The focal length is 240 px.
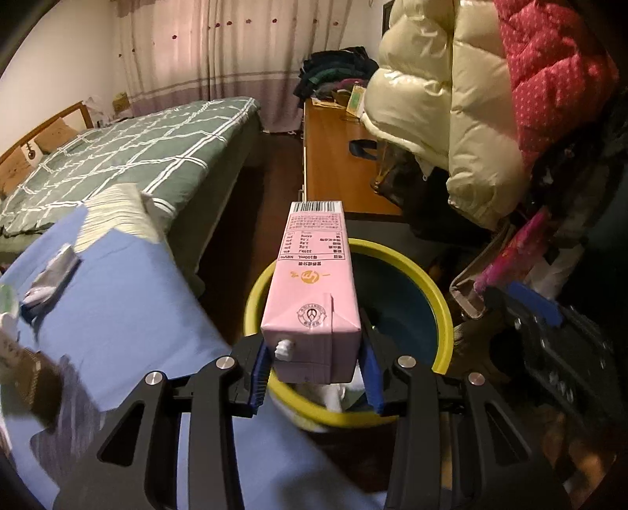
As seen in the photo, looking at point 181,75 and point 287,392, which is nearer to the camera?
point 287,392

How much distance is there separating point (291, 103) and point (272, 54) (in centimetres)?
65.5

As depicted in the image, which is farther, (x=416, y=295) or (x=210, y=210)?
(x=210, y=210)

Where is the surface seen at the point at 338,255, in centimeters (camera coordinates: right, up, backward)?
(1.3, 0.2, -12.0)

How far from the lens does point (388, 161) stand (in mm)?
587

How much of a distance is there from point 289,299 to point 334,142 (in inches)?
38.98

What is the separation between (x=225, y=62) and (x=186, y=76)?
1.655 ft

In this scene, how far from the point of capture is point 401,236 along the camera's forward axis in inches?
24.52

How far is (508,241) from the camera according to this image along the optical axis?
24.1 centimetres

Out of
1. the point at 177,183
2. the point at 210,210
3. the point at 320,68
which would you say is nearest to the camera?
the point at 177,183

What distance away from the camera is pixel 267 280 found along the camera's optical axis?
0.273 m

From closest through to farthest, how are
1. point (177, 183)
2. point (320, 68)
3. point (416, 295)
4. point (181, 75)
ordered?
point (416, 295)
point (177, 183)
point (320, 68)
point (181, 75)

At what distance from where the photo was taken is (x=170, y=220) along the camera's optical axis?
61.2 centimetres

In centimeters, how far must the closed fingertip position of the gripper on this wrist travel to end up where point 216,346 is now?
10.1

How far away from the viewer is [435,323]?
10.33 inches

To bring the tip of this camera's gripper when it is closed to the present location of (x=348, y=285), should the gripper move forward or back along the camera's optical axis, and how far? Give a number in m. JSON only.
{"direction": "back", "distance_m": 0.026}

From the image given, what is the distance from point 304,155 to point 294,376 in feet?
2.979

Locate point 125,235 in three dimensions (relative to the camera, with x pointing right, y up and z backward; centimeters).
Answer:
(-23.4, 2.9, -23.7)

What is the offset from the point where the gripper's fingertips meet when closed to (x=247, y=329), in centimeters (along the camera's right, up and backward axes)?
(-6.4, -3.6, -9.7)

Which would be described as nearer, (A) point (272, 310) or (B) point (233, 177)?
(A) point (272, 310)

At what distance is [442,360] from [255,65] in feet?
9.646

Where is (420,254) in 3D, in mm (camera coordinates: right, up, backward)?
(322, 13, -662)

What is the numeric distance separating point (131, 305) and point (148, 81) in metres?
3.326

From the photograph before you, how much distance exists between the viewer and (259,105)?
1763 mm

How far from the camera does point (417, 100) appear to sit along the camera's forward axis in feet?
0.765

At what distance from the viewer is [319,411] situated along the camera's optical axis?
0.179 meters

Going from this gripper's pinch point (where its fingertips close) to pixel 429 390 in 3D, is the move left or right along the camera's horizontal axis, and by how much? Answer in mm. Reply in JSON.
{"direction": "right", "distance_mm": 36}
